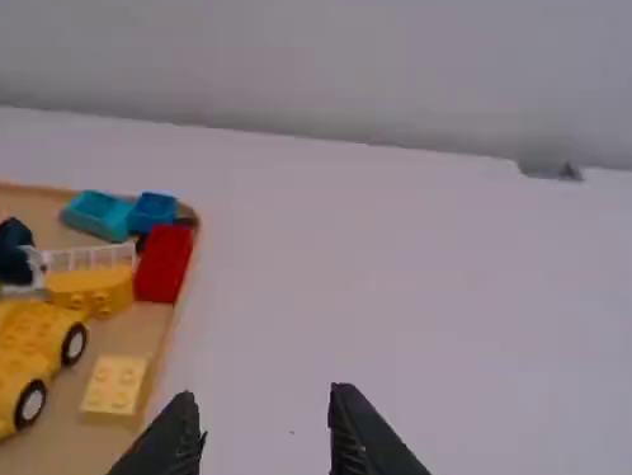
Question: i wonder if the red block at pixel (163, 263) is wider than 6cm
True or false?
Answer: False.

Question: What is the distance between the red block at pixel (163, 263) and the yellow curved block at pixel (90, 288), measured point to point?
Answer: About 5.8cm.

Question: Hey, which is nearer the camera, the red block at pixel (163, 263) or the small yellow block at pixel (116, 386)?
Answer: The small yellow block.

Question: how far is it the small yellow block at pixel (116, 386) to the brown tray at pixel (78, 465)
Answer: About 4.8cm.

